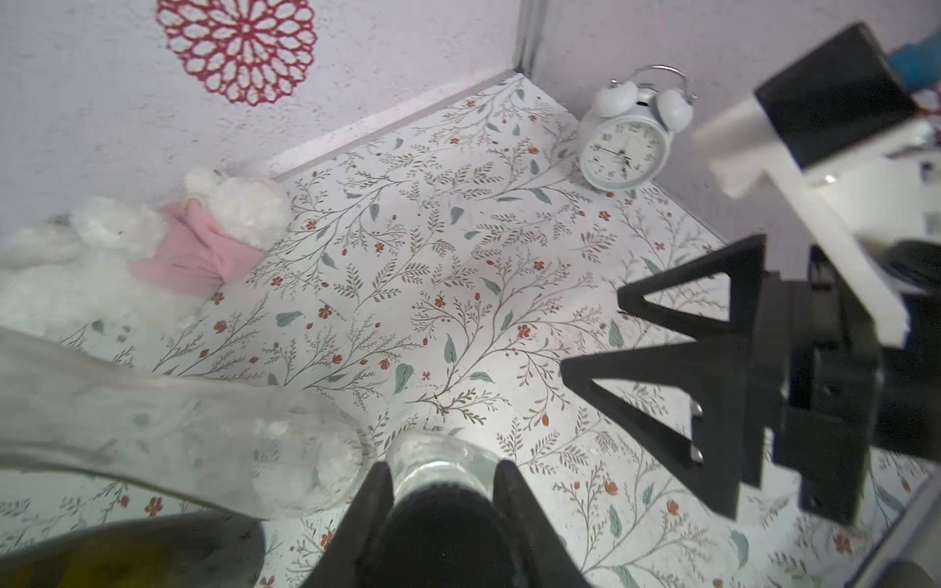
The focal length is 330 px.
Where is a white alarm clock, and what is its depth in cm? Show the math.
Location: (632, 123)
Edge pixels: (593, 101), (669, 148)
Apparent size = √((669 − 593)² + (148 − 101)²) = 89 px
True size ≈ 10.6 cm
Distance = focal length × true size ÷ apparent size = 330 × 10.6 ÷ 89 = 39.3 cm
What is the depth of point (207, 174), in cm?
35.9
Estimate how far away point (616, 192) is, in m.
0.47
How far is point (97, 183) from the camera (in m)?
0.41
